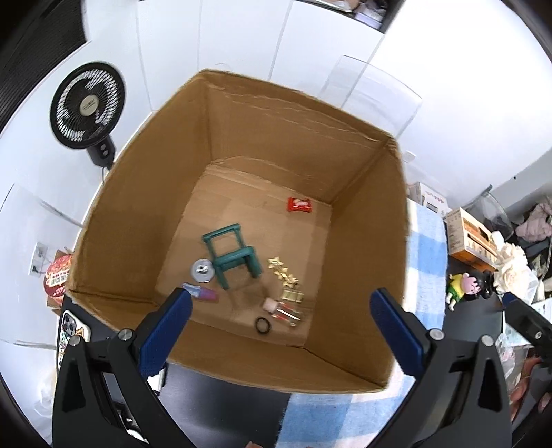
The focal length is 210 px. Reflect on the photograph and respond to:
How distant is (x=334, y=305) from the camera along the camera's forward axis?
27.5 centimetres

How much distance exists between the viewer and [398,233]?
0.191 metres

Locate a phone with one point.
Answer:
(71, 327)

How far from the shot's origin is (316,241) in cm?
38.2

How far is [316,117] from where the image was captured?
0.252 metres

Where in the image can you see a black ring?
[263,325]

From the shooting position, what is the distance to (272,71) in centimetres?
88.0

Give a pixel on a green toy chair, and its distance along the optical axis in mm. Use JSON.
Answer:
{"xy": [233, 253], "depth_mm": 279}

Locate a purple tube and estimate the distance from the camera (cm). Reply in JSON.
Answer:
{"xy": [204, 293], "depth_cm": 29.5}

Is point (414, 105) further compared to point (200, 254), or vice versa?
point (414, 105)

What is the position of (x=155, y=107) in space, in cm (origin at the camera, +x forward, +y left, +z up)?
(117.1, 92.6, 88.6)

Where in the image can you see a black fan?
(85,107)

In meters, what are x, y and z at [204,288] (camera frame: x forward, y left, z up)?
(0.300, 0.117, -0.093)

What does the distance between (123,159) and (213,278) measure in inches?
9.04

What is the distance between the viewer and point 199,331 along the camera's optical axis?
0.228m

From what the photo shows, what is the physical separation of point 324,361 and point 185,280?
240 millimetres

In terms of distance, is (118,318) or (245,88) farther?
(245,88)

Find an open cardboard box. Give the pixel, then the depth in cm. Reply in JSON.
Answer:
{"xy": [366, 247], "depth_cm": 24.6}

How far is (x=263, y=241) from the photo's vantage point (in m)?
0.360

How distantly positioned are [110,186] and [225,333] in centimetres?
24.4

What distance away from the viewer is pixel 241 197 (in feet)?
1.245

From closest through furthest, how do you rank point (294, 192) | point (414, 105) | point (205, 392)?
1. point (205, 392)
2. point (294, 192)
3. point (414, 105)

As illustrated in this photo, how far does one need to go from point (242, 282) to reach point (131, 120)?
144.4cm
